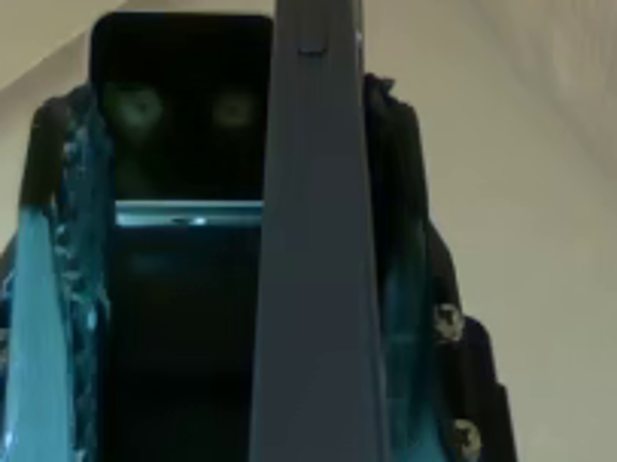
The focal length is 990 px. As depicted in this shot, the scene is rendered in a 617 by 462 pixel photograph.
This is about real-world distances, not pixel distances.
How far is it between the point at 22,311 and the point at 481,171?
31.93 inches

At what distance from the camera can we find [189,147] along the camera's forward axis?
0.20 meters

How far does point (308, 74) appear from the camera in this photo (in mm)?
101

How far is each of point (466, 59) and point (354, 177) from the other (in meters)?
0.85

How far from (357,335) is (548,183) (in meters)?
0.83

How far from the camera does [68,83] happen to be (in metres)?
1.01

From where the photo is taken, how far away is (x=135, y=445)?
16.8cm

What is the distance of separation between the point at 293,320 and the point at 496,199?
0.83 meters

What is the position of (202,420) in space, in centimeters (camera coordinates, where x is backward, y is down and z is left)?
(-17.2, 3.3, 1.8)

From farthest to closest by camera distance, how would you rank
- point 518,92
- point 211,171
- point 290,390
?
point 518,92 > point 211,171 > point 290,390

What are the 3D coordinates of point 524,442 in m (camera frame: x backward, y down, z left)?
(-0.840, 0.180, -0.186)

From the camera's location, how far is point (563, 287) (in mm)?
858

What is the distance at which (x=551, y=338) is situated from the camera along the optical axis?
851 millimetres

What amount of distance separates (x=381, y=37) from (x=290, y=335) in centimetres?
88.8

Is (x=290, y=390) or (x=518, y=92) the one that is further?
(x=518, y=92)

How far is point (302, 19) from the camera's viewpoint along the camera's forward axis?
4.22 inches

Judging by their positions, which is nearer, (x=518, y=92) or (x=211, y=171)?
(x=211, y=171)

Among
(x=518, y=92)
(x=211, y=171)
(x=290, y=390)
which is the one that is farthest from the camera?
(x=518, y=92)

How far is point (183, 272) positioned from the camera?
0.19 meters

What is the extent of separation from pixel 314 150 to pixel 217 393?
9.2 centimetres

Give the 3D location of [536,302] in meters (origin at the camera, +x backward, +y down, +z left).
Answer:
(-0.861, 0.062, -0.201)

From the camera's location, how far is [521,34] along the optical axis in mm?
827
